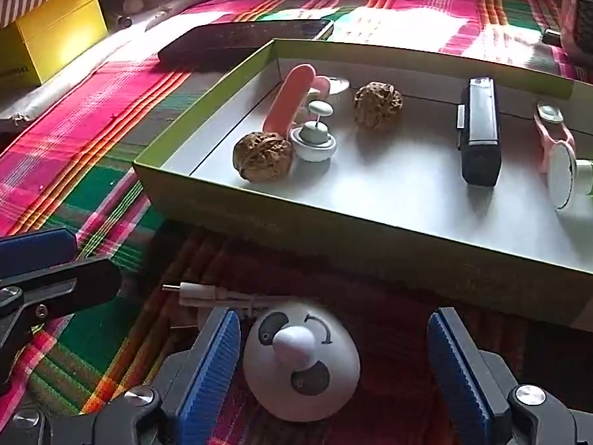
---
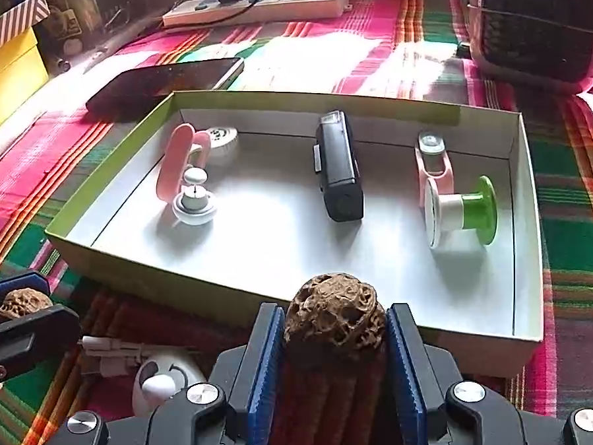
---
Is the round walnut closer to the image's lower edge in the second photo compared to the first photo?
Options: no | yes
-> yes
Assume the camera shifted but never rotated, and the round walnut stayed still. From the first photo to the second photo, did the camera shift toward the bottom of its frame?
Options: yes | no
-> no
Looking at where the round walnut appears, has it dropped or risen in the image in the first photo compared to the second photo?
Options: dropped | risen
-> risen
